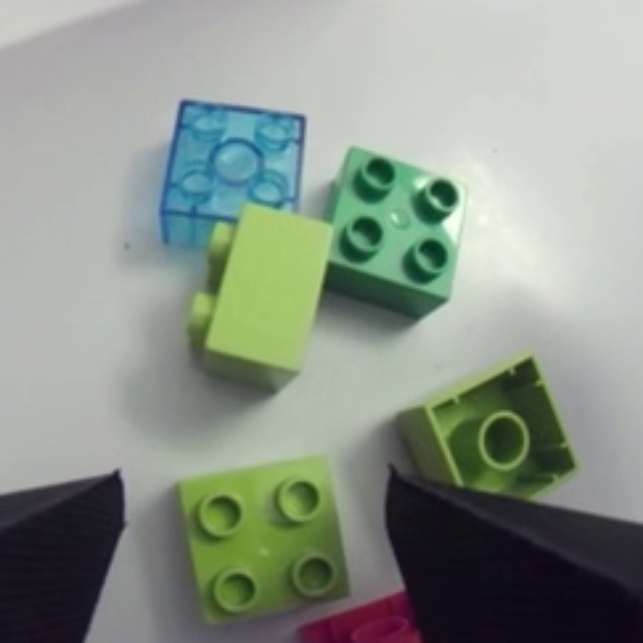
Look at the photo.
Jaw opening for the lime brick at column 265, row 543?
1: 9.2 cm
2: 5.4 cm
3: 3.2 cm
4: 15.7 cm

3: 3.2 cm

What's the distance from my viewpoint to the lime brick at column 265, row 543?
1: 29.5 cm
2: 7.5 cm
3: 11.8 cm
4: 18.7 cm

3: 11.8 cm

